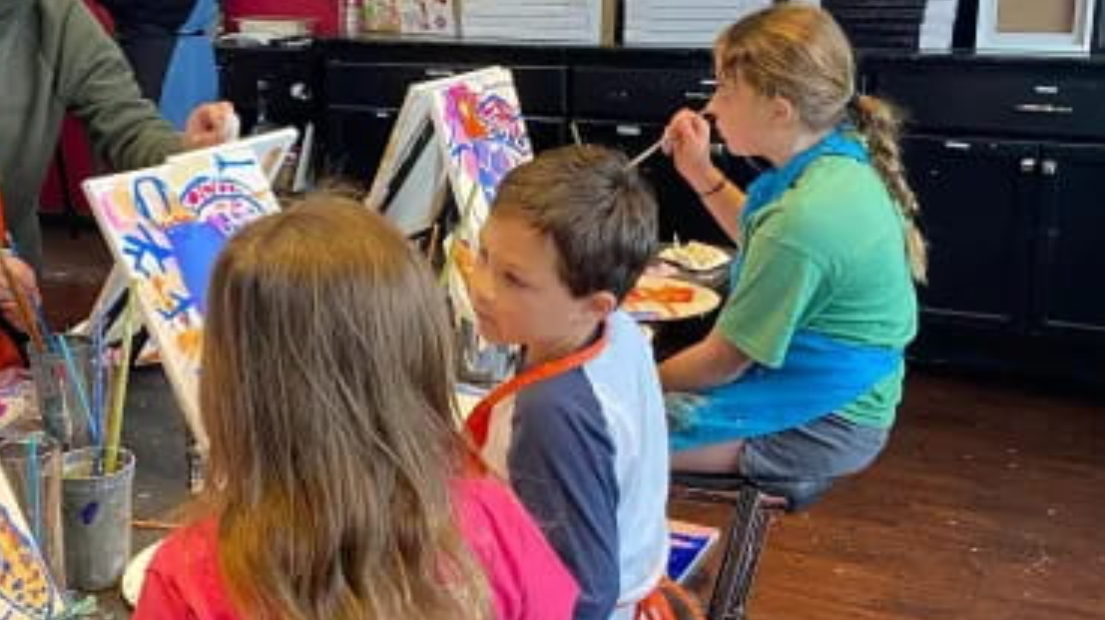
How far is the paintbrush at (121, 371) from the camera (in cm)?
125.2
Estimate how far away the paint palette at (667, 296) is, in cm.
218.6
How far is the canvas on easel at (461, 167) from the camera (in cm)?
200.6
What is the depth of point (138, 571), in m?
1.199
